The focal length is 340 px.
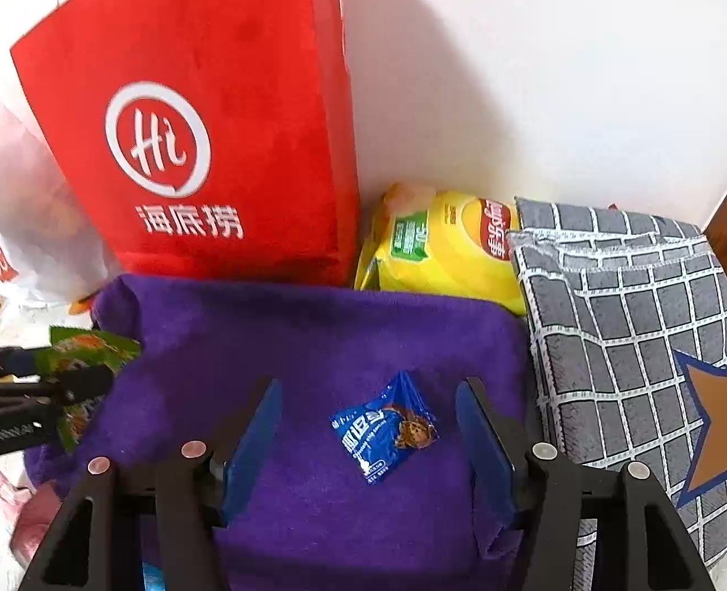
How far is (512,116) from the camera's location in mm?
238

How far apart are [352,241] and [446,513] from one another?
0.205 metres

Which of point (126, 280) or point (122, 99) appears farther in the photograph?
point (126, 280)

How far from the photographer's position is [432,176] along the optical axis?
0.971 feet

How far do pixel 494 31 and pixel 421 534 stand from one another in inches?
13.43

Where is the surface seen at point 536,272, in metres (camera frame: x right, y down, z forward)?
(0.116, -0.015, 0.209)

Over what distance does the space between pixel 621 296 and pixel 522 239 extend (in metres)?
0.105

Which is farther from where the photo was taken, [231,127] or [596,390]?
[596,390]

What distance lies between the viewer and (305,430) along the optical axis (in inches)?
8.30

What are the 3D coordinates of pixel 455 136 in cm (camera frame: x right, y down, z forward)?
(7.8, -13.5, 26.2)

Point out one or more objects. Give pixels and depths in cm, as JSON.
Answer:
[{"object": "yellow chip bag", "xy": [446, 245], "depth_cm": 25.5}, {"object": "red paper bag", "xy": [207, 139], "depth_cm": 16.2}, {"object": "purple towel", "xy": [318, 339], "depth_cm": 24.9}, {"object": "grey checked cloth box", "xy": [635, 328], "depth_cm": 21.3}, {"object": "small blue cookie packet", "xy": [385, 428], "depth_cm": 19.8}]

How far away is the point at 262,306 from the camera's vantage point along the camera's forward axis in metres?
0.251

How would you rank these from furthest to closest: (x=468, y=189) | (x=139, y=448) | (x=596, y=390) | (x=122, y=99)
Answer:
(x=468, y=189) → (x=139, y=448) → (x=596, y=390) → (x=122, y=99)

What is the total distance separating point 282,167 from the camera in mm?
174

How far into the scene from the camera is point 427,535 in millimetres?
166

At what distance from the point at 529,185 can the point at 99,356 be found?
380mm

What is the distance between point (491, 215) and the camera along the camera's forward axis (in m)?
0.272

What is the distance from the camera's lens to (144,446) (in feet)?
0.649
